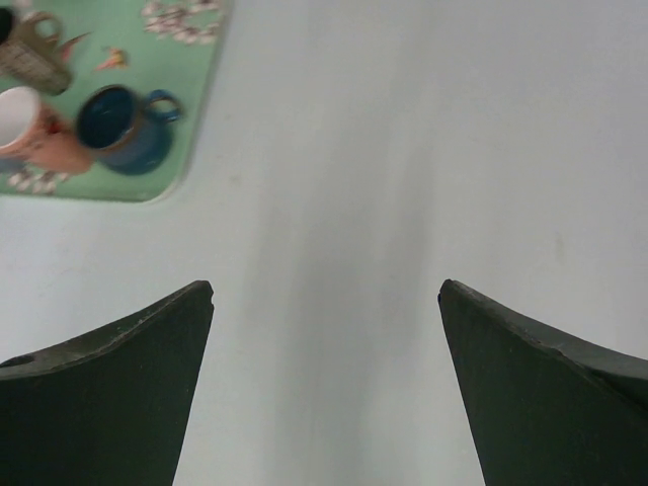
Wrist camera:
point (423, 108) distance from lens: 0.39 metres
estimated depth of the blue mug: 0.43 metres
